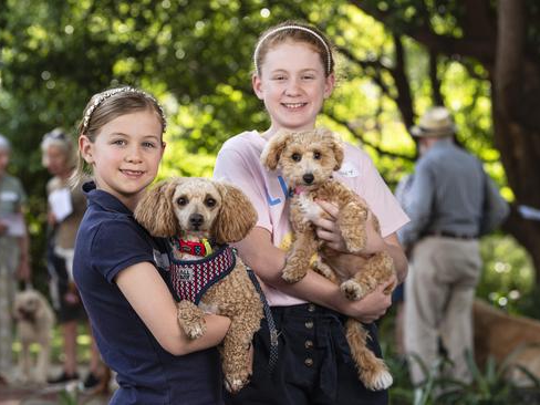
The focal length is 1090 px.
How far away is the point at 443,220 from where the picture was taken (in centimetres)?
839

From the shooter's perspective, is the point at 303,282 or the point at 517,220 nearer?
the point at 303,282

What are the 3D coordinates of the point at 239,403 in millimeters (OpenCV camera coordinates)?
(-92, 605, 3282)

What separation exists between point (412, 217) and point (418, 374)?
120 centimetres

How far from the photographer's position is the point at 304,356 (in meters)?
3.36

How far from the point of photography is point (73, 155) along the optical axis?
29.9ft

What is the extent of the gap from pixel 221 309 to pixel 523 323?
6.07 m

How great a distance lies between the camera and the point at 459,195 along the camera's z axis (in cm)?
830

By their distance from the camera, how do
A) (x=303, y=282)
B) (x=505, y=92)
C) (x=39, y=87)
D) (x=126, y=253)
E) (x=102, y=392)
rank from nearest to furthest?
(x=126, y=253) < (x=303, y=282) < (x=102, y=392) < (x=505, y=92) < (x=39, y=87)

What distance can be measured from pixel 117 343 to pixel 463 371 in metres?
6.01

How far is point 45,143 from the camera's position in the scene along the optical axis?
9.00 meters

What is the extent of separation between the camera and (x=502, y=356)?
8.63 meters

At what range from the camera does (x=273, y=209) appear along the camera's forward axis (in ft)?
11.1

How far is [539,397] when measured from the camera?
7.38m

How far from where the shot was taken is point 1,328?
32.5 ft

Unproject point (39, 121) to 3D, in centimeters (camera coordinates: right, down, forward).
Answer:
(-305, -107, 1432)

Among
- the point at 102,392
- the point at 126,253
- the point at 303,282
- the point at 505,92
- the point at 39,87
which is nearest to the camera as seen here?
the point at 126,253

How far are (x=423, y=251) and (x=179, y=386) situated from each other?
5.75 m

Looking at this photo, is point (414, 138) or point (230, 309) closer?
point (230, 309)

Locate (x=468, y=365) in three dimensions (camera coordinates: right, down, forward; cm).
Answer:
(139, 114, 767)

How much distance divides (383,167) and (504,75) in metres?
4.58

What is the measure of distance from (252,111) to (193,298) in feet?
31.6

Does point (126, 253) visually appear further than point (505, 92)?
No
